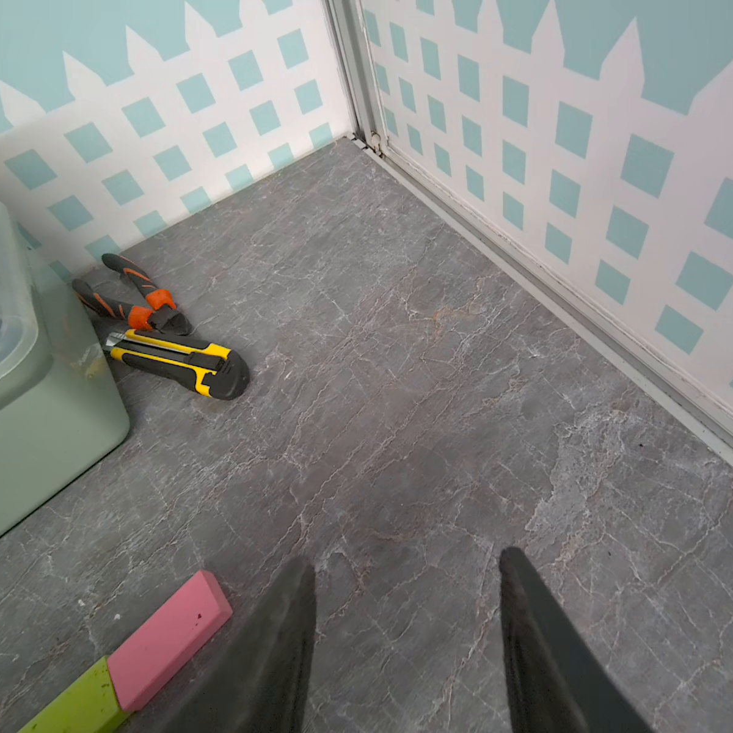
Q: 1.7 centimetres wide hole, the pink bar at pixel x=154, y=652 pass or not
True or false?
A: False.
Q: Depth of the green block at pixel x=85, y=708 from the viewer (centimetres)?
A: 21.4 centimetres.
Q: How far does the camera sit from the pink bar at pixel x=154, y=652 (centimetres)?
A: 22.2 centimetres.
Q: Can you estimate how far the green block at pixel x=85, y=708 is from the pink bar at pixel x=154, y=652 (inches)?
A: 1.5 inches.
